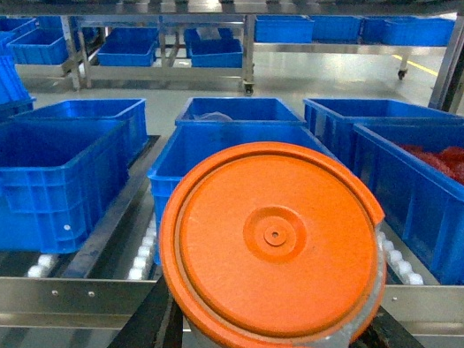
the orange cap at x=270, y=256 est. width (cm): 4.2
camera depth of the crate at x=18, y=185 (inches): 22.4
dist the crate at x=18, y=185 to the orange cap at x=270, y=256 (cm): 60.0
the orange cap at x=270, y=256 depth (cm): 6.6
